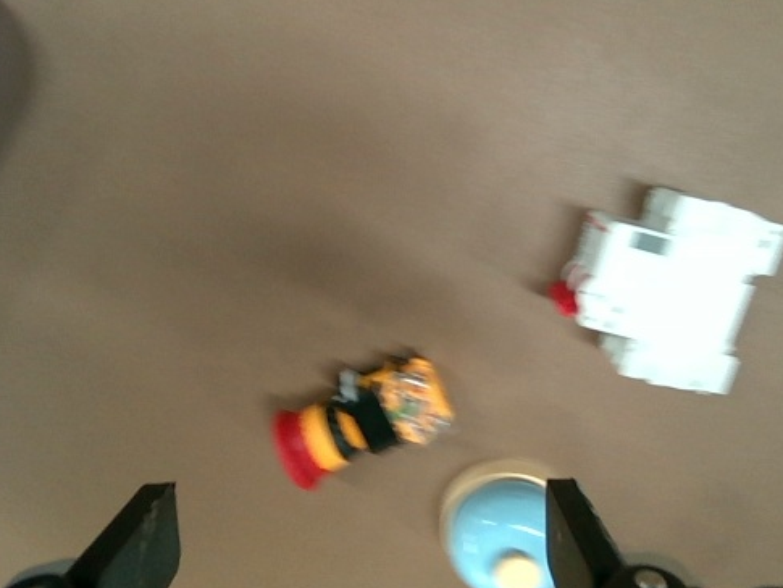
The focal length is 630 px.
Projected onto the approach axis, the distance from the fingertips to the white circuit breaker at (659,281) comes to 0.087 metres.
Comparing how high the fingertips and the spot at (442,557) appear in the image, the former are higher.
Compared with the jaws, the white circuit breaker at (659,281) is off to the right.
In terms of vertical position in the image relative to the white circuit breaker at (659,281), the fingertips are further down.
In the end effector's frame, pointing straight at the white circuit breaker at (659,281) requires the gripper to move up.
